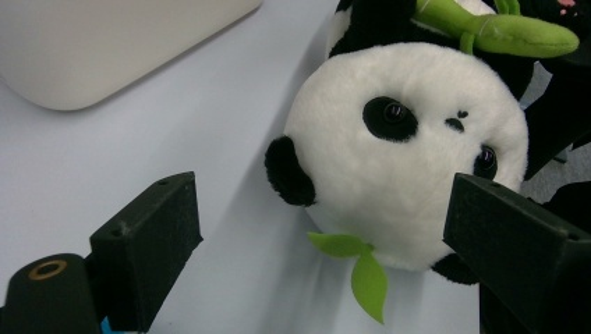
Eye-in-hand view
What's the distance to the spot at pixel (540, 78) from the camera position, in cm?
163.8 cm
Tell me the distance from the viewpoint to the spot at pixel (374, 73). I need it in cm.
15.0 cm
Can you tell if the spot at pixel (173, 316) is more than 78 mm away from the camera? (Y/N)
Y
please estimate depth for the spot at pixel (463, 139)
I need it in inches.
5.2 in
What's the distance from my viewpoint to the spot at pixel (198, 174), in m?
0.217 m
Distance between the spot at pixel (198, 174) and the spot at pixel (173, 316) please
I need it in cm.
9.2 cm
